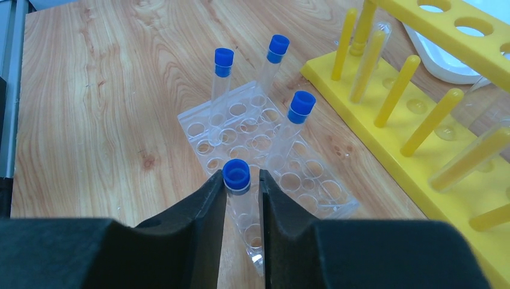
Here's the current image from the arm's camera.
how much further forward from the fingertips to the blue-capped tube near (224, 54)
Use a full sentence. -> Looking down the gripper's axis, the fingertips are behind the blue-capped tube near (224, 54) by 71 millimetres.
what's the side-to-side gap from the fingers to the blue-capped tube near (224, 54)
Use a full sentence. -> The off-center distance of the blue-capped tube near (224, 54) from the gripper centerline is 13 millimetres left.
